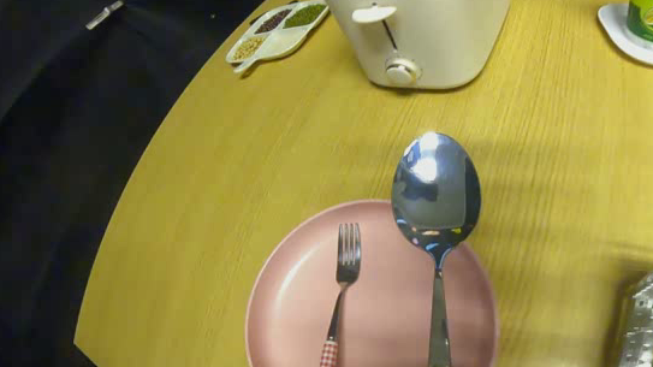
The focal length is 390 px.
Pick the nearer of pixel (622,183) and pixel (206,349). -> pixel (622,183)
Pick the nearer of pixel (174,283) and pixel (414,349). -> pixel (414,349)
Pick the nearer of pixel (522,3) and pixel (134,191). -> pixel (522,3)
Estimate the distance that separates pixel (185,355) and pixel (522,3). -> 24.7 in
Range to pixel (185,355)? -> 14.2 in
